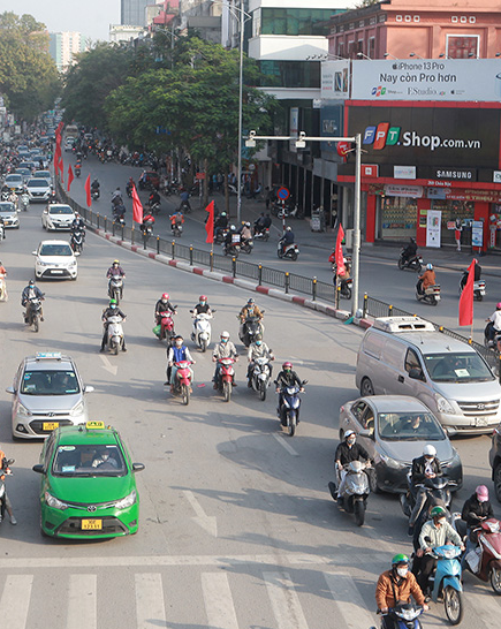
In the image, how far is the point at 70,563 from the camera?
13707 mm

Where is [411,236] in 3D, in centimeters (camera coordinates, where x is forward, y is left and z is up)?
(4997, -812, 392)

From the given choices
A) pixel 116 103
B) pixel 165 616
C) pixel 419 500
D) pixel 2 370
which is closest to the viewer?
pixel 165 616

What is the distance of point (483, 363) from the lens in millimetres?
20426

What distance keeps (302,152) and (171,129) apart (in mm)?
8554

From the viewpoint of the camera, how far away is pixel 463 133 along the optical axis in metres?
46.3

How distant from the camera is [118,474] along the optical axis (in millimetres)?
14931

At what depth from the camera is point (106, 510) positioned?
557 inches

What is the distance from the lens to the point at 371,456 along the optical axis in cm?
1689

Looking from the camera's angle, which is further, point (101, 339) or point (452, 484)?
point (101, 339)

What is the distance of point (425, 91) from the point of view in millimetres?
47200

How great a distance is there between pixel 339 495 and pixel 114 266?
64.5 ft

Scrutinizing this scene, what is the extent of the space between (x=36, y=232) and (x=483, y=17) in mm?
26390

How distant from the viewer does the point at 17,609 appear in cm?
1219

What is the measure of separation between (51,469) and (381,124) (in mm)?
36304

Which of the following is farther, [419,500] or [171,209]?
[171,209]

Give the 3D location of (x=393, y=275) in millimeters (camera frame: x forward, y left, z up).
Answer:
(41224, -5939, 1604)

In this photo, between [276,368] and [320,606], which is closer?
[320,606]

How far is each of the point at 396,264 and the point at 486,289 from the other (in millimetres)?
7965

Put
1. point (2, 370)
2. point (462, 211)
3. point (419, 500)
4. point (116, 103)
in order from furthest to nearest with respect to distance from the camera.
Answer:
point (116, 103) > point (462, 211) > point (2, 370) > point (419, 500)

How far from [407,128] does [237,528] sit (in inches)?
1397

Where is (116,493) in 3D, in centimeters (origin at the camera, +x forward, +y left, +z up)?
(1441, 195, -261)

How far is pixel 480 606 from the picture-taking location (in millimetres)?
12712
